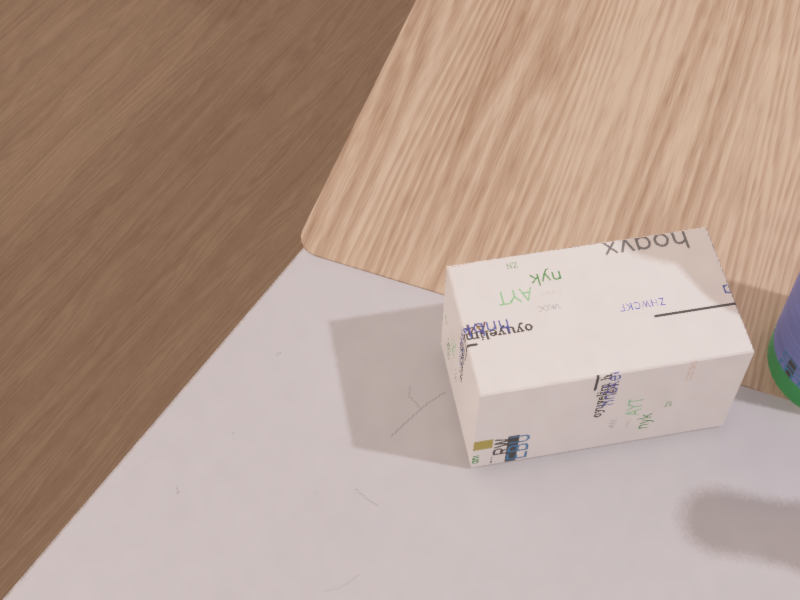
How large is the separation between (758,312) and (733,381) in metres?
0.09

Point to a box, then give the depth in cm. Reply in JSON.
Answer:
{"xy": [591, 345], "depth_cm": 64.6}

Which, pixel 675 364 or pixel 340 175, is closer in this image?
pixel 675 364

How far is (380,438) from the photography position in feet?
2.30

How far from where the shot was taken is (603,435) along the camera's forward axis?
0.69 m

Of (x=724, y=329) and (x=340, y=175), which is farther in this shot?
(x=340, y=175)

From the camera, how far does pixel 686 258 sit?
0.67 meters

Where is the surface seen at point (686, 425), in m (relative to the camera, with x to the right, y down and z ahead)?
(0.144, 0.063, 0.698)

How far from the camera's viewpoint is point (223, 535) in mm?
672

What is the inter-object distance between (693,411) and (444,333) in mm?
131

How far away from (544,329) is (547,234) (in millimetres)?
132

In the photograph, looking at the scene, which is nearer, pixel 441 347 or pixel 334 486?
pixel 334 486

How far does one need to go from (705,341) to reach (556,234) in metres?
0.15

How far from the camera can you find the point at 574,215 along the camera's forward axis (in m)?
0.78

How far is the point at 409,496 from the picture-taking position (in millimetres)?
685

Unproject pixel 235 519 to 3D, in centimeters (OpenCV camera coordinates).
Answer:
(-8.0, 10.7, 67.7)

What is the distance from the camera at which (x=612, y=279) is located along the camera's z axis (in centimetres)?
66.6

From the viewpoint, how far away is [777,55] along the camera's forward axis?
0.85 metres
